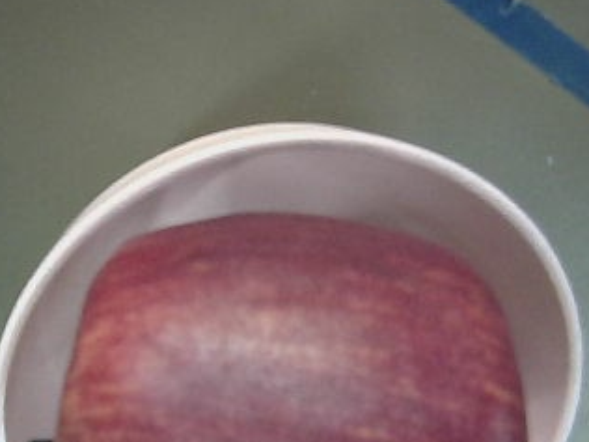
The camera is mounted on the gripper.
estimated depth of the point at column 211, row 200: 6.9 inches
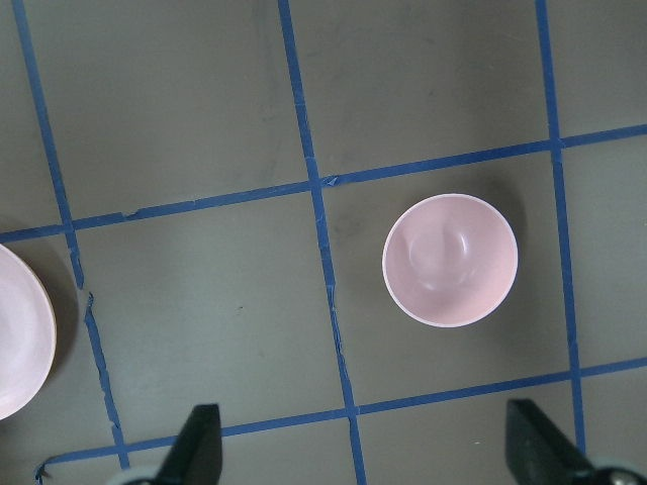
estimated depth of the point at column 279, row 137: 17.6 inches
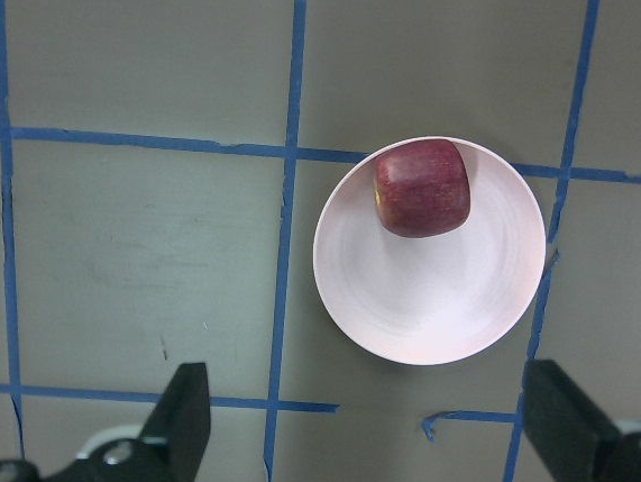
estimated depth of the point at column 52, row 434: 19.6 inches
